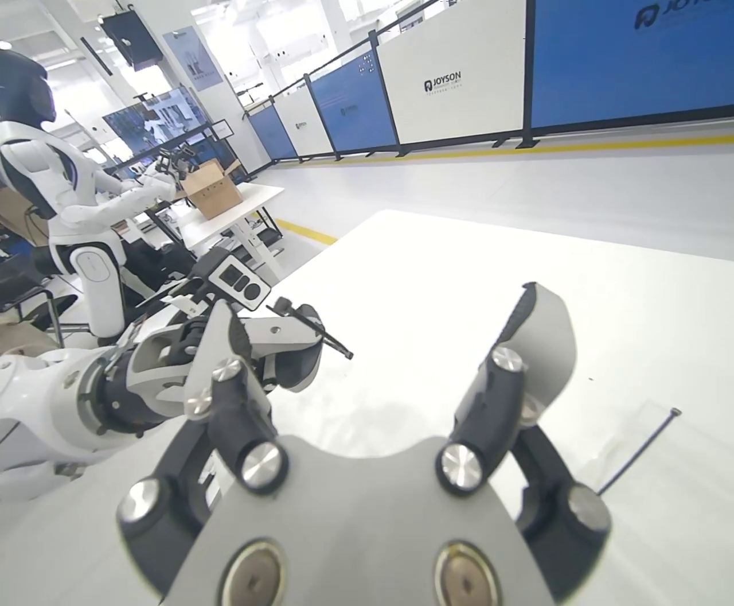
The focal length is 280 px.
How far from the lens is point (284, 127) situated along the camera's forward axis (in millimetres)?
4162

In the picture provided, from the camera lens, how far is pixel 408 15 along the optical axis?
2.11m

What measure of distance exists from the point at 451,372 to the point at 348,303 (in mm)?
224

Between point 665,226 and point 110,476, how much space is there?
2.81 m

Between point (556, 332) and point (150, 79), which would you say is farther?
point (150, 79)

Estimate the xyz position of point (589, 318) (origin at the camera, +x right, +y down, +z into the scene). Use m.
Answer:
(0.259, 0.032, 0.305)

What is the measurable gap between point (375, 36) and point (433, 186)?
157.9 centimetres

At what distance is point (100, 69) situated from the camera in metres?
3.67

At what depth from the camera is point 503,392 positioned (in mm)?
68

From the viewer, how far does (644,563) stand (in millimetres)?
169

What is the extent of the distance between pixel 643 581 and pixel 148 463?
1.72 metres

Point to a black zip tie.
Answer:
(337, 348)

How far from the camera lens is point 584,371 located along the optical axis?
267 mm

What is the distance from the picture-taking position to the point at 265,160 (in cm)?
495.6

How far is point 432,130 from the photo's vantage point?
2561 mm

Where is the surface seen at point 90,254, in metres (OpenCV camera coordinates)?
(-1.440, -0.188, 1.298)

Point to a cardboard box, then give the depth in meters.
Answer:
(211, 189), 1.408 meters

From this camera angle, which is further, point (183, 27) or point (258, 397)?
point (183, 27)

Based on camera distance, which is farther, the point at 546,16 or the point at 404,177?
the point at 404,177
